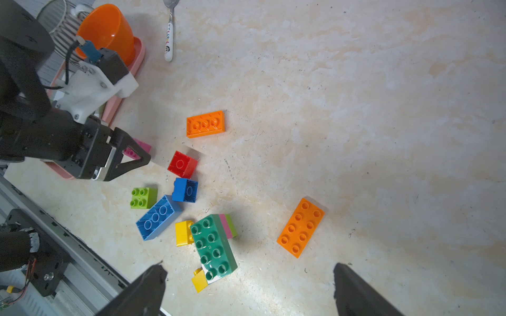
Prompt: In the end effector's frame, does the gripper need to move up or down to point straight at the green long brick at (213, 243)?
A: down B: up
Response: A

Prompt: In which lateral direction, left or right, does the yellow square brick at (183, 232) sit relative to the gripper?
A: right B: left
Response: B

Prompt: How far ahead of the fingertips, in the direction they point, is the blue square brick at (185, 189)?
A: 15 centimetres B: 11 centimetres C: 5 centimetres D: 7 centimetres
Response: A

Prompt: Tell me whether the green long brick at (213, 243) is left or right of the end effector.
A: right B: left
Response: B

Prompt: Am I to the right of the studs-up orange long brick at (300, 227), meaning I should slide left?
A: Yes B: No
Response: B

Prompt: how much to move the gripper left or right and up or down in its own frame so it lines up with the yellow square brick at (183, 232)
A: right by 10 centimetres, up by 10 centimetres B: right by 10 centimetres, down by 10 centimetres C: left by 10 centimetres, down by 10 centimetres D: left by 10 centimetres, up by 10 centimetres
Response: C

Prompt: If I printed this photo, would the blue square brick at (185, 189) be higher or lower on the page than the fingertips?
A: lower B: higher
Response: B

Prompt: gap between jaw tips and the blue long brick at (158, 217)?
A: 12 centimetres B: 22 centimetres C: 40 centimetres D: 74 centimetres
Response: B

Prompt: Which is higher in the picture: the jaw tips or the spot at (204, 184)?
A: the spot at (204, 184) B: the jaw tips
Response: A

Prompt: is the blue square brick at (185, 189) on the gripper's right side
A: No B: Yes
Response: A

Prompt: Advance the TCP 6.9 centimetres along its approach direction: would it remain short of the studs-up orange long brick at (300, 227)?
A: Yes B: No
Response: A

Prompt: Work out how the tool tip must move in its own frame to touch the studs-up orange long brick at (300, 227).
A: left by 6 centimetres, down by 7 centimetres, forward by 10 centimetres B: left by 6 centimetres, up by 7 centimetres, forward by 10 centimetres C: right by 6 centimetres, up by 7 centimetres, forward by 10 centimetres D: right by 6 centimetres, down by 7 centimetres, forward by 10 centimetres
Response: D

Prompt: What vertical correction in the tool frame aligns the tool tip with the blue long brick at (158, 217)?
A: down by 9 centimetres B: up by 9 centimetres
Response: A

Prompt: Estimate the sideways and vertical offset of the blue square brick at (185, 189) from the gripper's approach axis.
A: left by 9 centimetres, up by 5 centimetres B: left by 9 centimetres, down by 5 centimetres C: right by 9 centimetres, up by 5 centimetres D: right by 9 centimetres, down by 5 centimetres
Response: B

